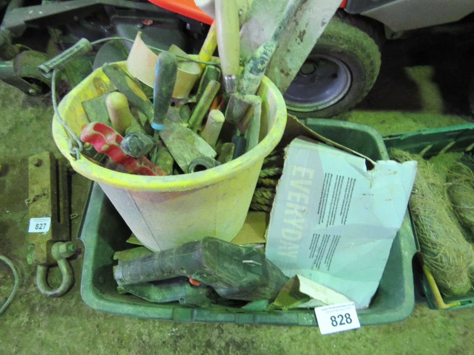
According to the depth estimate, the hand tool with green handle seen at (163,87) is 479mm from the camera.
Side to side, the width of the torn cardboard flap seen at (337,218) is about 235mm.
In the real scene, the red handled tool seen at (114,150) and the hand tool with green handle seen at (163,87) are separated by 100mm, point to point.
